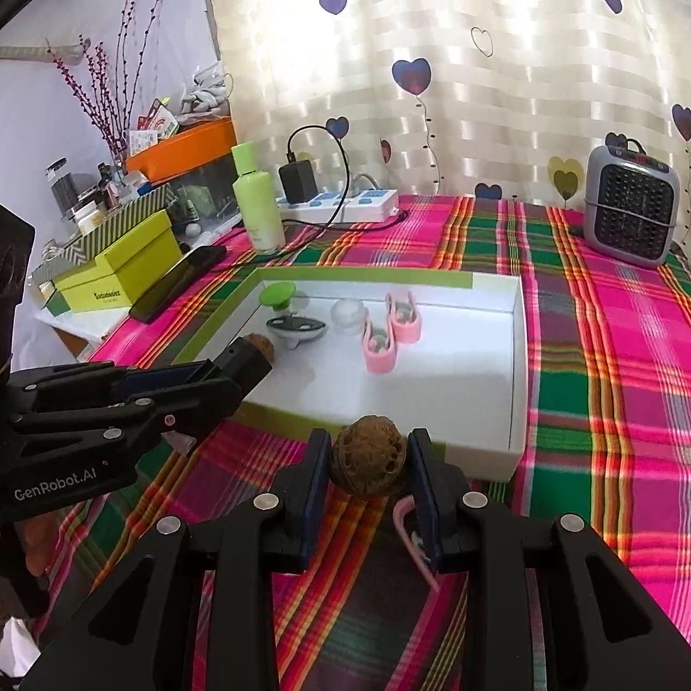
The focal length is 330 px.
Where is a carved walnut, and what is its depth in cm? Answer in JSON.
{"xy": [368, 457], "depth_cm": 10.1}
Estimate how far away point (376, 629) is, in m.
0.113
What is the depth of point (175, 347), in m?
0.297
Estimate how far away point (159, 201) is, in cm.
43.7
